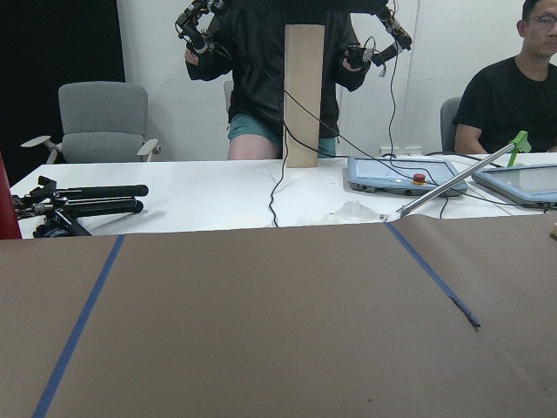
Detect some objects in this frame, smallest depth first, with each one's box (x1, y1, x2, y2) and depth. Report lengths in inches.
black tripod: [12, 176, 149, 238], 28.8 in
silver metal rod: [396, 143, 515, 217], 34.5 in
gray office chair: [440, 97, 461, 152], 69.2 in
gray office chair: [21, 81, 160, 164], 80.5 in

